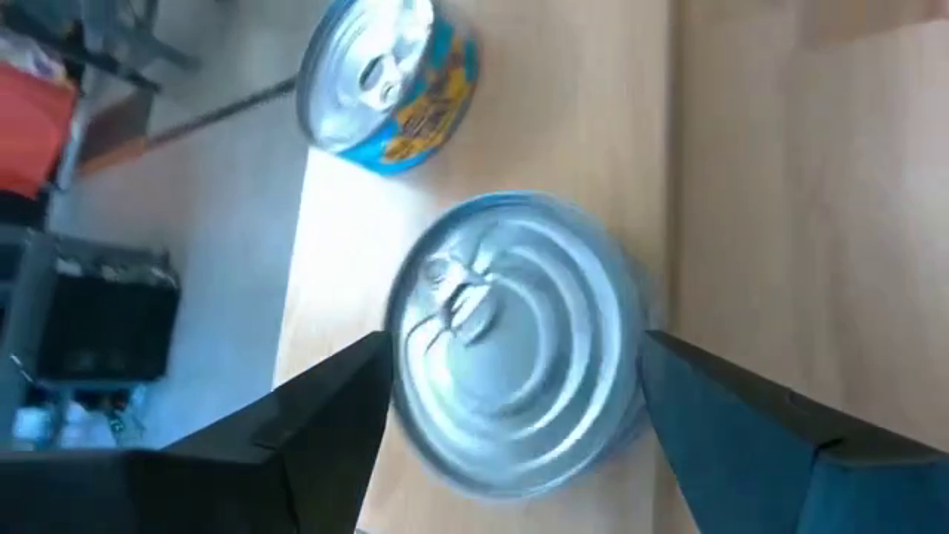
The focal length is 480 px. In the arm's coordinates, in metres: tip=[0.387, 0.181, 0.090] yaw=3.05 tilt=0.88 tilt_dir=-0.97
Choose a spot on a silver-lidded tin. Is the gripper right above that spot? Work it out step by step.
Silver-lidded tin: at (512, 365)
Where the gripper would land: (565, 362)
Error right in the image ≈ -0.015 m
Error up in the image ≈ 0.001 m
Image right, in the arm's axes = (cos(yaw), sin(yaw)) = (cos(3.05), sin(3.05)) = (-0.996, 0.091)
Image up, in the arm's axes = (-sin(yaw), cos(yaw)) = (-0.091, -0.996)
Move = error right × image right + error up × image up = -0.015 × (-0.996, 0.091) + 0.001 × (-0.091, -0.996) = (0.015, -0.002) m
Goal = tip + move = (0.387, 0.181) + (0.015, -0.002) = (0.402, 0.179) m
Length of the move = √(0.015² + (-0.002)²) = 0.015 m
Lined up (within 0.02 m)? 0.015 < 0.02, so yes
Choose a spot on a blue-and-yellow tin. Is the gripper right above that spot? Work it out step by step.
Blue-and-yellow tin: at (389, 67)
Where the gripper would land: (565, 362)
Error right in the image ≈ -0.065 m
Error up in the image ≈ 0.118 m
Image right, in the arm's axes = (cos(yaw), sin(yaw)) = (cos(3.05), sin(3.05)) = (-0.996, 0.091)
Image up, in the arm's axes = (-sin(yaw), cos(yaw)) = (-0.091, -0.996)
Move = error right × image right + error up × image up = -0.065 × (-0.996, 0.091) + 0.118 × (-0.091, -0.996) = (0.054, -0.123) m
Goal = tip + move = (0.387, 0.181) + (0.054, -0.123) = (0.441, 0.058) m
Length of the move = √(0.054² + (-0.123)²) = 0.134 m
Lined up (within 0.02 m)? 0.134 ≥ 0.02, so no
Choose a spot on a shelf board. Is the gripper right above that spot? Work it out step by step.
Shelf board: at (742, 178)
Where the gripper would land: (565, 362)
Error right in the image ≈ 0.039 m
Error up in the image ≈ 0.070 m
Image right, in the arm's axes = (cos(yaw), sin(yaw)) = (cos(3.05), sin(3.05)) = (-0.996, 0.091)
Image up, in the arm's axes = (-sin(yaw), cos(yaw)) = (-0.091, -0.996)
Move = error right × image right + error up × image up = 0.039 × (-0.996, 0.091) + 0.070 × (-0.091, -0.996) = (-0.045, -0.066) m
Goal = tip + move = (0.387, 0.181) + (-0.045, -0.066) = (0.342, 0.115) m
Length of the move = √((-0.045)² + (-0.066)²) = 0.080 m
Lined up (within 0.02 m)? 0.080 ≥ 0.02, so no
